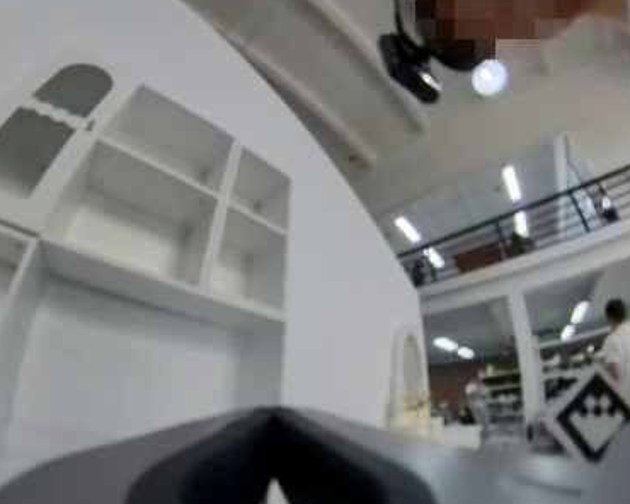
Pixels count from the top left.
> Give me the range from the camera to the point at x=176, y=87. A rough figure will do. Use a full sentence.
Measured from the camera, the point at x=176, y=87 is 104 cm away.
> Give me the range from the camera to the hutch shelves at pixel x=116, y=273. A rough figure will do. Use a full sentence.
Measured from the camera, the hutch shelves at pixel x=116, y=273 is 49 cm away.
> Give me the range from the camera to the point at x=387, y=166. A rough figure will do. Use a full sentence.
Measured from the camera, the point at x=387, y=166 is 641 cm away.
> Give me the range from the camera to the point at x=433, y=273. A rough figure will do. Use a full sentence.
Measured from the camera, the point at x=433, y=273 is 479 cm away.
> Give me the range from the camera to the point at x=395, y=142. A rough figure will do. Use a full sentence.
Measured from the camera, the point at x=395, y=142 is 590 cm away.
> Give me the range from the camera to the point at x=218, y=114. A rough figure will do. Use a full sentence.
Measured from the camera, the point at x=218, y=114 is 121 cm away.
